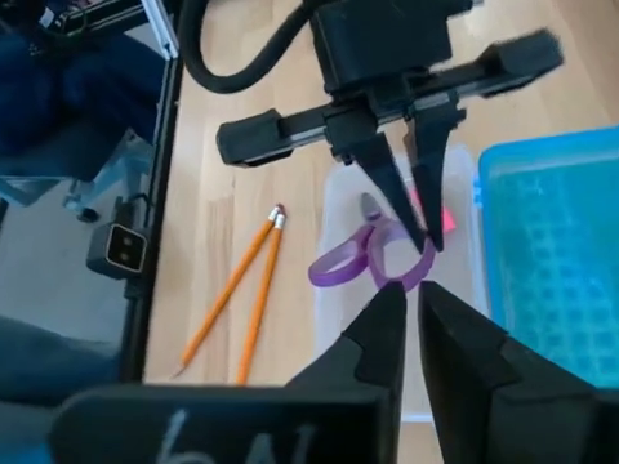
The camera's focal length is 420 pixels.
Measured left/right from the fingertips, the purple-handled scissors located at [360, 251] sits 16mm to the left.
Projected onto the approach axis, the distance from the fingertips to the blue lid located at [604, 289] comes to 182mm.
Along the gripper's pointing direction, the purple-handled scissors located at [360, 251] lies ahead of the fingertips by 129mm.
